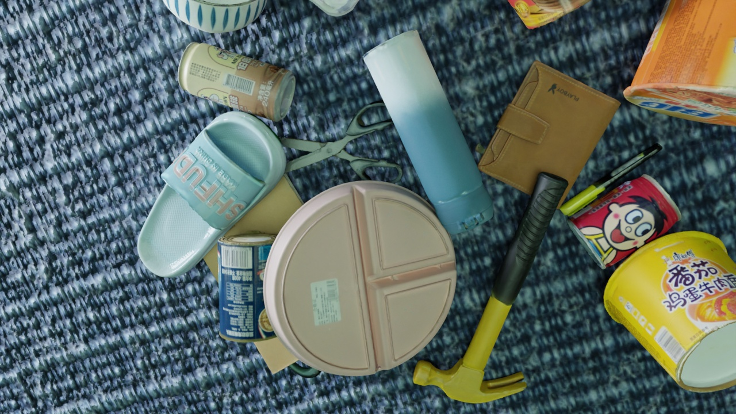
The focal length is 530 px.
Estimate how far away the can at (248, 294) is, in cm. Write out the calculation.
Opposite edges: (246, 234), (245, 342)
True span across the line of sight ≈ 12.2 cm
Span in pixels = √((246 - 245)² + (342 - 234)²) = 108 px
Distance from the camera = focal length × true span / span in pixels = 530 × 12.2 / 108 = 59.9 cm
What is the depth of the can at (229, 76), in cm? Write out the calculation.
Opposite edges: (179, 62), (293, 99)
True span across the line of sight ≈ 13.2 cm
Span in pixels = √((293 - 179)² + (99 - 62)²) = 120 px
Distance from the camera = focal length × true span / span in pixels = 530 × 13.2 / 120 = 58.3 cm
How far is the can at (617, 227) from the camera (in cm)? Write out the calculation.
Opposite edges: (584, 247), (668, 193)
True span across the line of sight ≈ 10.7 cm
Span in pixels = √((668 - 584)² + (247 - 193)²) = 100 px
Distance from the camera = focal length × true span / span in pixels = 530 × 10.7 / 100 = 56.7 cm
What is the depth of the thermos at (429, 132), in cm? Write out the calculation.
Opposite edges: (388, 40), (475, 227)
True span across the line of sight ≈ 22.2 cm
Span in pixels = √((475 - 388)² + (227 - 40)²) = 206 px
Distance from the camera = focal length × true span / span in pixels = 530 × 22.2 / 206 = 57.1 cm
